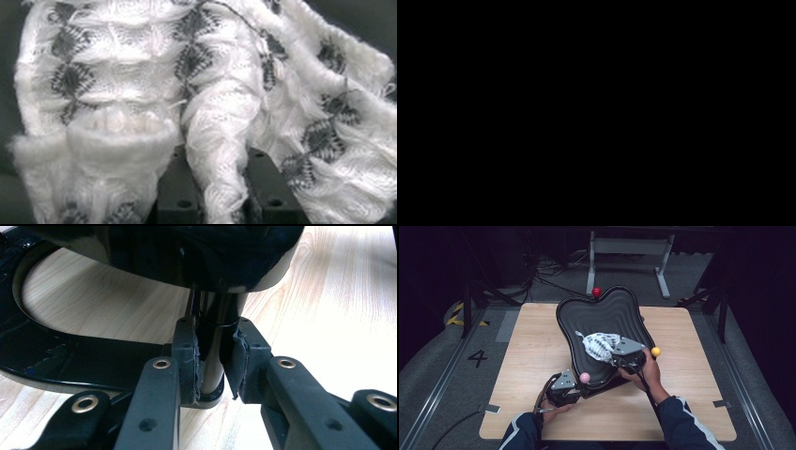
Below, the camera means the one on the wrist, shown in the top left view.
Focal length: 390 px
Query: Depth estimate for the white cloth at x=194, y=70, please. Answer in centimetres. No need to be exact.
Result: 11
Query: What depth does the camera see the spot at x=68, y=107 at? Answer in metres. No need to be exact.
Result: 0.10
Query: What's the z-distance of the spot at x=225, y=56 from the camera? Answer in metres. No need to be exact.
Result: 0.11
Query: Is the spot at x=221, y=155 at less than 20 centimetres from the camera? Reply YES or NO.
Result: YES
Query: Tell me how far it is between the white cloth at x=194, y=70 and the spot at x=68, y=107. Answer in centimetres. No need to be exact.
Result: 4
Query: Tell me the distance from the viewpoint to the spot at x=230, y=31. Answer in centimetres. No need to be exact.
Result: 11
